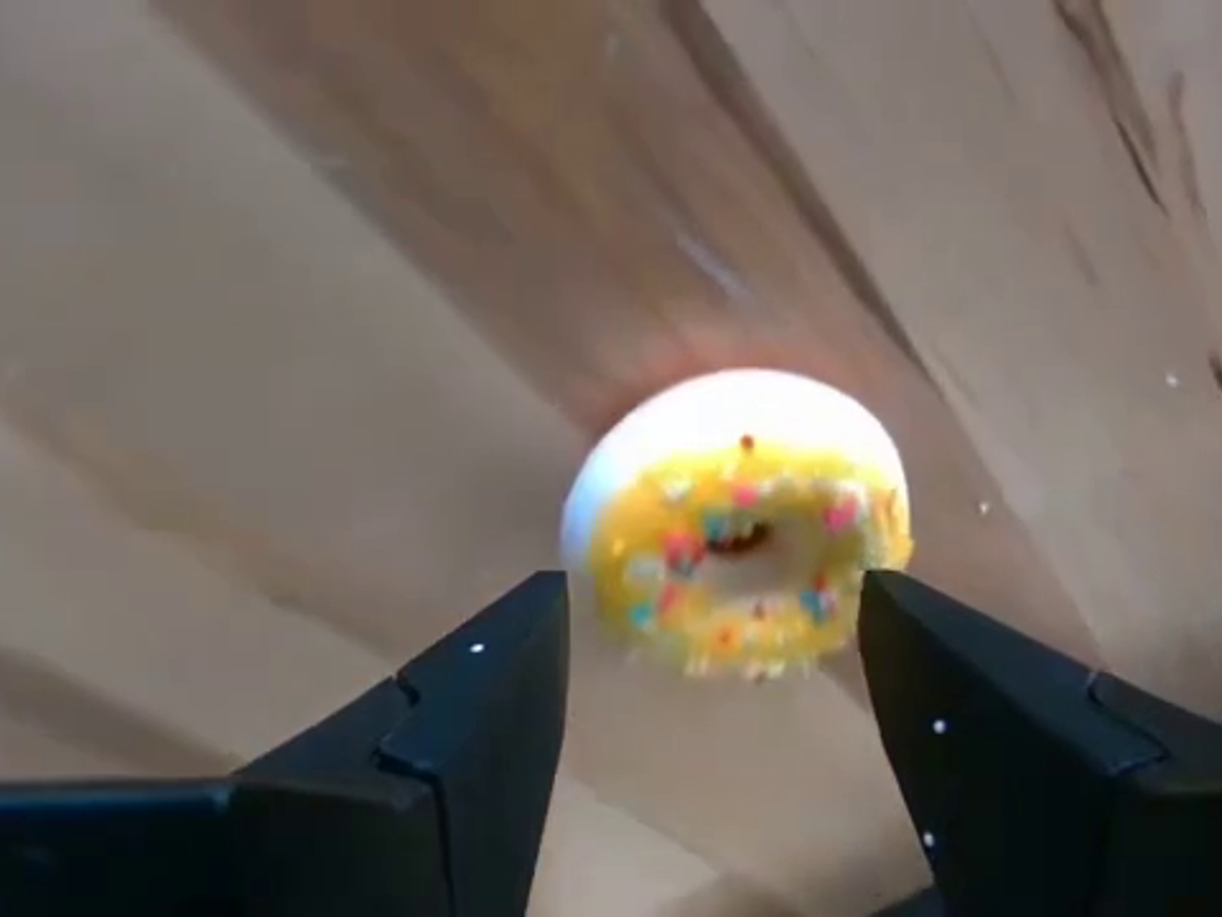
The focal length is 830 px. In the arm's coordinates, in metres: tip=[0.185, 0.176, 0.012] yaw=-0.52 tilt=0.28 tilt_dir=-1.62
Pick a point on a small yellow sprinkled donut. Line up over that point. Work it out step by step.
Small yellow sprinkled donut: at (734, 510)
Going straight down, the gripper lands at: (713, 544)
Error right in the picture ≈ 0.003 m
Error up in the picture ≈ 0.006 m
Picture right, in the arm's axes = (cos(yaw), sin(yaw)) = (cos(-0.52), sin(-0.52)) = (0.868, -0.497)
Picture up, in the arm's axes = (-sin(yaw), cos(yaw)) = (0.497, 0.868)
Move = error right × picture right + error up × picture up = 0.003 × (0.868, -0.497) + 0.006 × (0.497, 0.868) = (0.006, 0.004) m
Target = tip + move = (0.185, 0.176) + (0.006, 0.004) = (0.191, 0.180) m
Distance to move = √(0.006² + 0.004²) = 0.007 m
Lined up before the move (within 0.02 m)? 0.007 < 0.02, so yes
